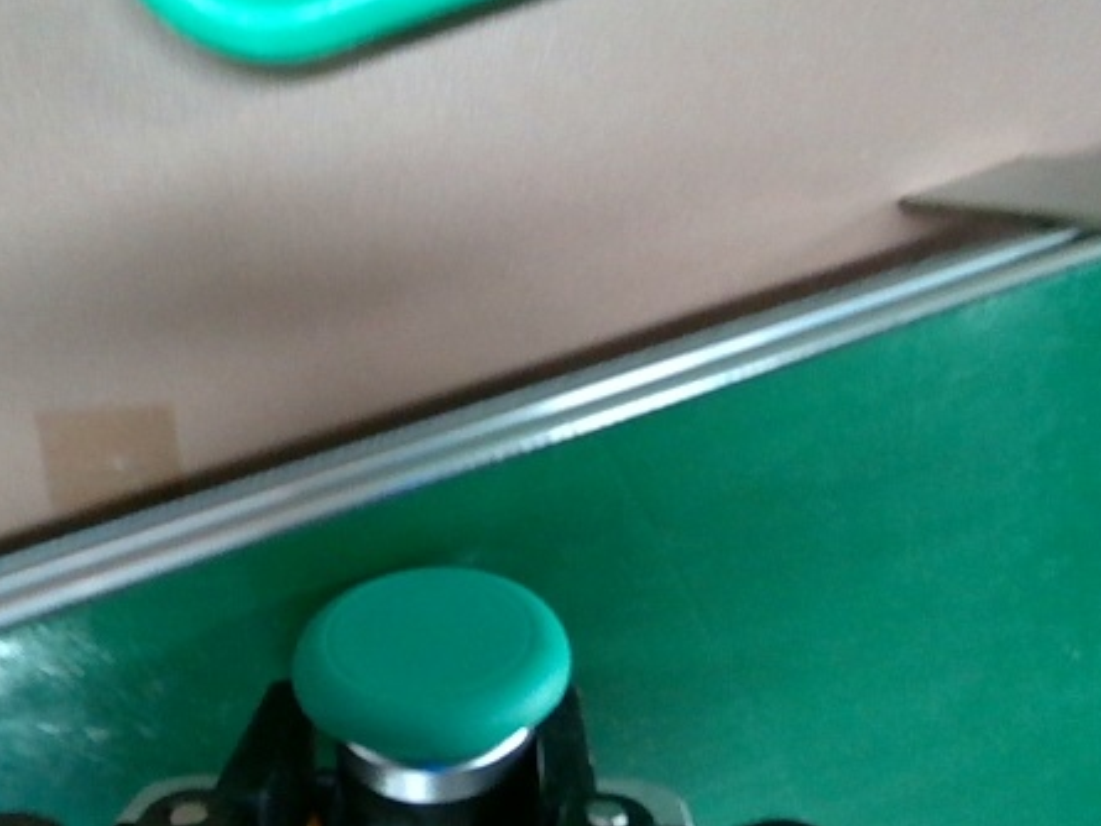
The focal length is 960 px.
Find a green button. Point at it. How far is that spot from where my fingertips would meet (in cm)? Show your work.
Where the fingertips would meet: pixel (428, 743), depth ≈ 16.4 cm
Green button: pixel (426, 664), depth ≈ 13.3 cm
Forward = object depth - fingertip depth = 13.3 - 16.4 = -3.1 cm
Right of the fingertips ≈ 0.2 cm
Down from the fingertips ≈ -2.2 cm
Straight-line distance = √(forward² + right² + down²) = √((-3.1)² + 0.2² + (-2.2)²) = 3.8 cm
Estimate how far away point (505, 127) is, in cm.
20.5
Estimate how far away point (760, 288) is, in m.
0.224
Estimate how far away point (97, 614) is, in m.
0.149
